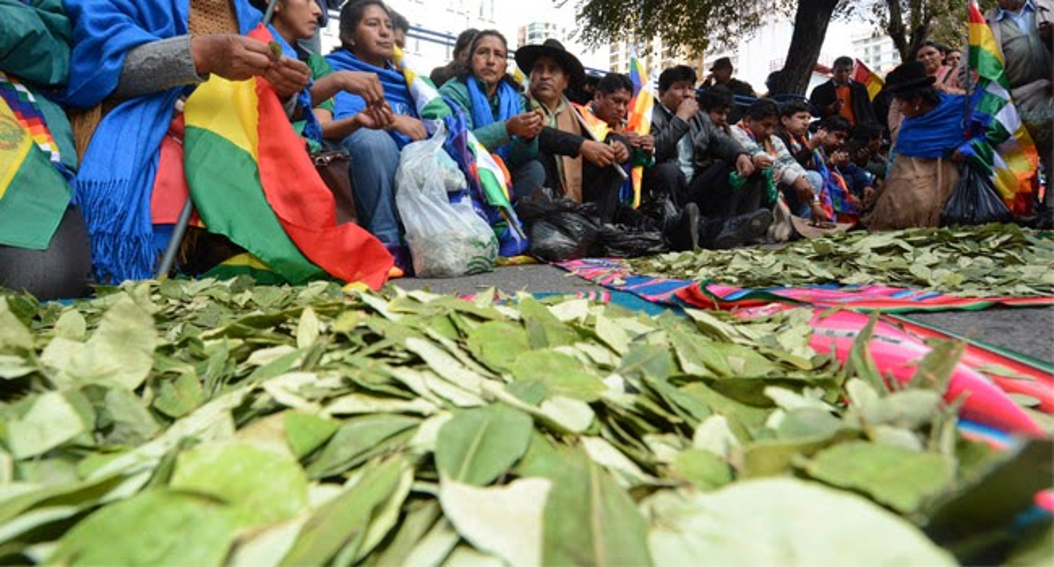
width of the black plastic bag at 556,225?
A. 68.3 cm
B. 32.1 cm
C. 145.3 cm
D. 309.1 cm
B.
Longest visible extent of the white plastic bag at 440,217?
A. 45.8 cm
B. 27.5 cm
A.
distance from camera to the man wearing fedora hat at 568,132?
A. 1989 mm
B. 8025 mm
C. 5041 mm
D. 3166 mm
D.
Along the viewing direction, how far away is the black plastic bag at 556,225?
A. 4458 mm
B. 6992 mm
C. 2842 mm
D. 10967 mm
C.
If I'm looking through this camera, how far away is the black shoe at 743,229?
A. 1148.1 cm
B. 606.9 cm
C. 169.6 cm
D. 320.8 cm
D.
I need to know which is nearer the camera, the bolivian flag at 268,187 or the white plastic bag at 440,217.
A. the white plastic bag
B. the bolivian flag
B.
